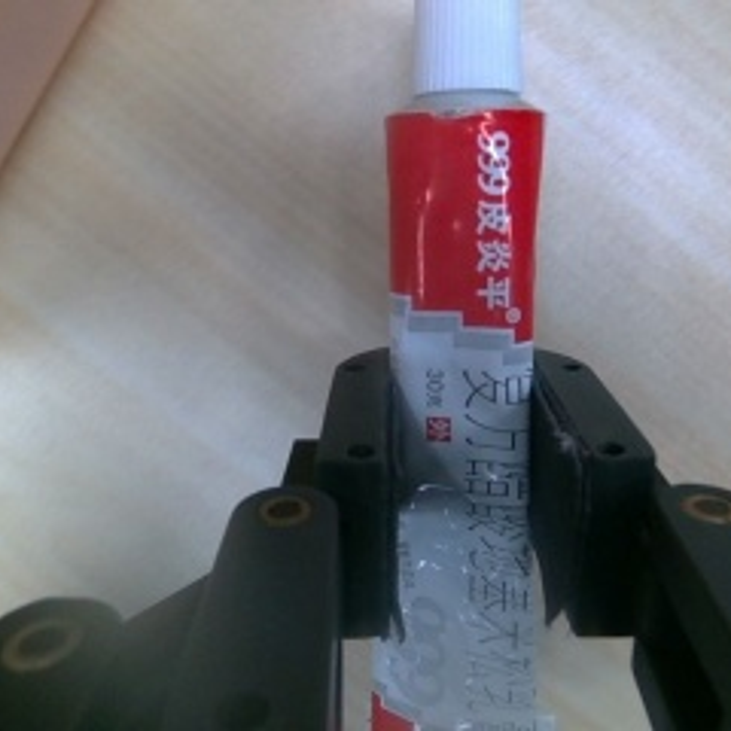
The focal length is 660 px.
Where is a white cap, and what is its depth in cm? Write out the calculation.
Pixel: (470, 47)
Edges: (415, 48), (519, 48)
Size in the image = 519 - 415 = 104 px
True size ≈ 1.3 cm
Distance from the camera = focal length × true size / size in the image = 660 × 1.3 / 104 = 8.2 cm
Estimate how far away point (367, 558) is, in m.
0.076
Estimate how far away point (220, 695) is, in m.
0.049
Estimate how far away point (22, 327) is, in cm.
11.9
